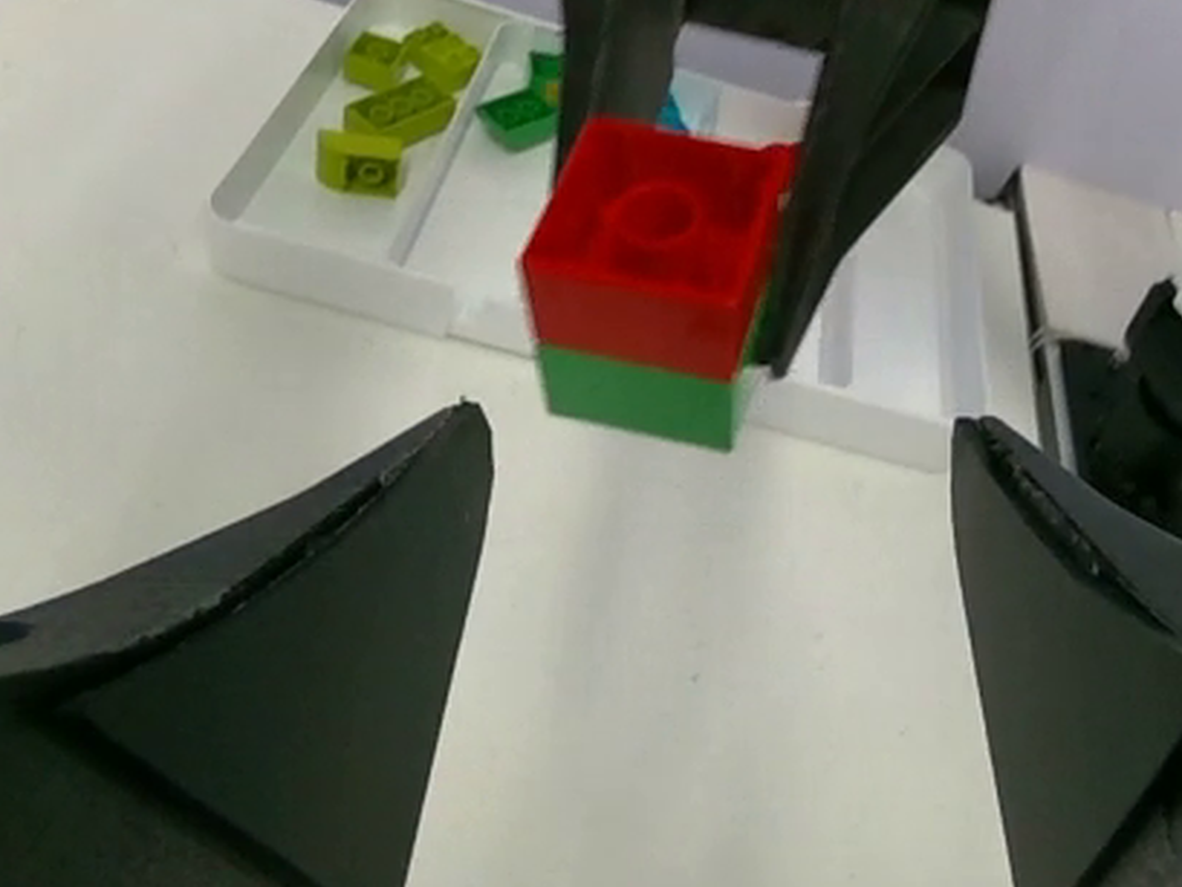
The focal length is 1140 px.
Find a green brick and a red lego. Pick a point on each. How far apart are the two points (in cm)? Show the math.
Green brick: pixel (414, 111), depth ≈ 70.7 cm
Red lego: pixel (645, 261), depth ≈ 16.1 cm
Offset across the image ≈ 23.0 cm
Depth offset = 70.7 − 16.1 = 54.6 cm
Total distance = √(offset across the image² + depth offset²) = √(23.0² + 54.6²) = 59.2 cm
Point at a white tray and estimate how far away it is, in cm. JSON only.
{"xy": [891, 362], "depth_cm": 70.5}
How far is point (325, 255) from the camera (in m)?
0.583
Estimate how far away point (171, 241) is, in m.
0.607
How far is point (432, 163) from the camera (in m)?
0.701
